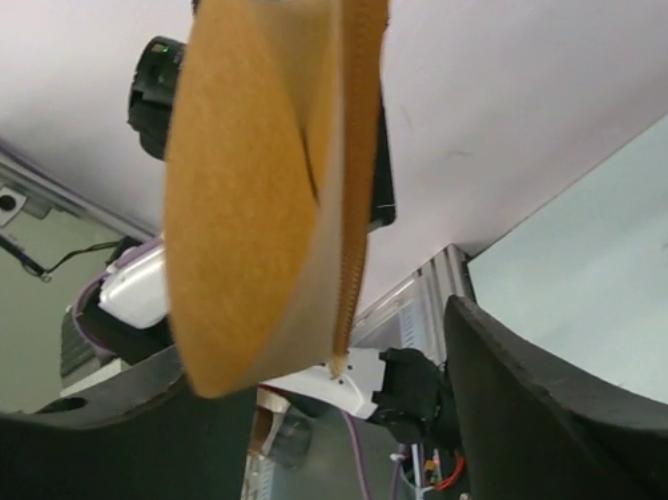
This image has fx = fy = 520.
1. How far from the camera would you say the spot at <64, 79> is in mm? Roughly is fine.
Approx. 675 mm
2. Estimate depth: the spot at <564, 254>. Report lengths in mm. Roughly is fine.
Approx. 639 mm
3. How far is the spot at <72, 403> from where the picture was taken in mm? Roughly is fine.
Approx. 78 mm
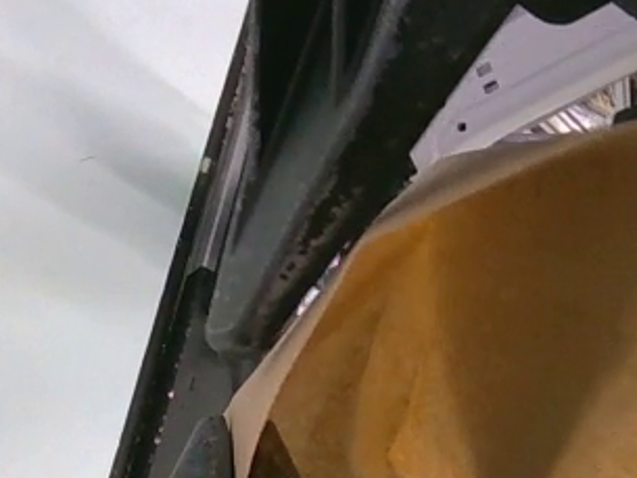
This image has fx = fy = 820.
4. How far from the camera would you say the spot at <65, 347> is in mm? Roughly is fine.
Approx. 474 mm
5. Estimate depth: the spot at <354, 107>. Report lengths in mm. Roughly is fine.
Approx. 97 mm
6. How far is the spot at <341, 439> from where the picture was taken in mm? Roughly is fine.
Approx. 127 mm
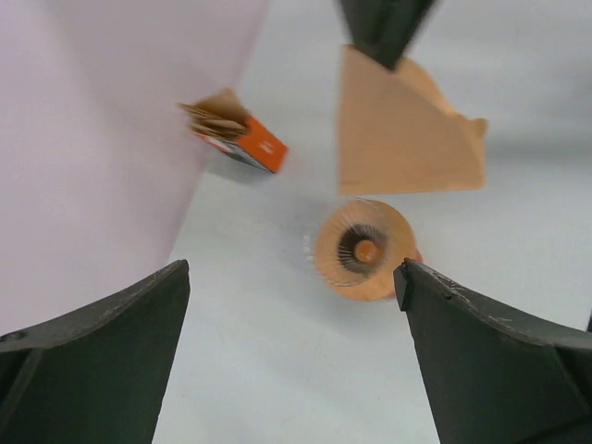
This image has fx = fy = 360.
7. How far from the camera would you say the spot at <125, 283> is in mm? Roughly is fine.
Approx. 721 mm
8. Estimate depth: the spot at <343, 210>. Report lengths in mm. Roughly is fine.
Approx. 446 mm
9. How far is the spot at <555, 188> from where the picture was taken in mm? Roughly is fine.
Approx. 466 mm
